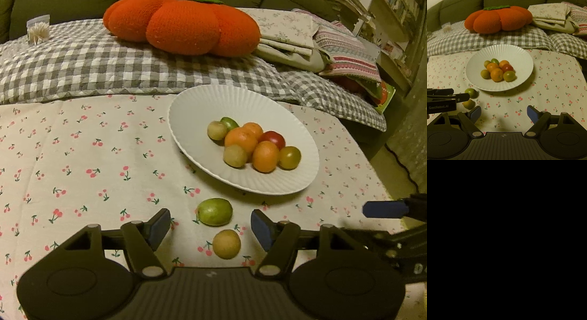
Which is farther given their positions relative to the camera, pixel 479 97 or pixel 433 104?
pixel 479 97

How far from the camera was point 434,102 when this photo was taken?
106mm

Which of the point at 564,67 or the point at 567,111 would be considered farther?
the point at 564,67

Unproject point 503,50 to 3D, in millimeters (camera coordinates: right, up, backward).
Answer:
(-15, 115, -341)

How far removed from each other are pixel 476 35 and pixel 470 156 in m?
0.466

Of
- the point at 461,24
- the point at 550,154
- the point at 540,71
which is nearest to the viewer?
the point at 550,154

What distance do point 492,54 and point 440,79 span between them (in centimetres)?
23.9

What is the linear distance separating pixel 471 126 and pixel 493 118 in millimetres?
157

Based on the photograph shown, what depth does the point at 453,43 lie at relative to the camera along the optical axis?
40.0 centimetres

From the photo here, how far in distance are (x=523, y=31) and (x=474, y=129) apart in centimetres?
44.7

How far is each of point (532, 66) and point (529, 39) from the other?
0.187 m

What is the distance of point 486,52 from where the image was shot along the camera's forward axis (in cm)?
33.4

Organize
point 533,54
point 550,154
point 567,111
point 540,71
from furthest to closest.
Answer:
point 533,54, point 540,71, point 567,111, point 550,154

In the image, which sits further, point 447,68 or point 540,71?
point 447,68

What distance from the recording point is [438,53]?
41.6 centimetres

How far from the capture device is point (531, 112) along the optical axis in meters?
0.111

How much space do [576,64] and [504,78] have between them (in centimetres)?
30.0

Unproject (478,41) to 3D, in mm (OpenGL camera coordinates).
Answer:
(-133, 182, -388)

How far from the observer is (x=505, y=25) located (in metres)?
0.341

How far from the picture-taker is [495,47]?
1.136ft

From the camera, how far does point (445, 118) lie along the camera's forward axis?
0.066 meters

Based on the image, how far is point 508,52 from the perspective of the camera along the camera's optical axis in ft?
1.094

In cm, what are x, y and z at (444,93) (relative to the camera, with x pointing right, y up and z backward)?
(-15.8, -3.1, -19.0)
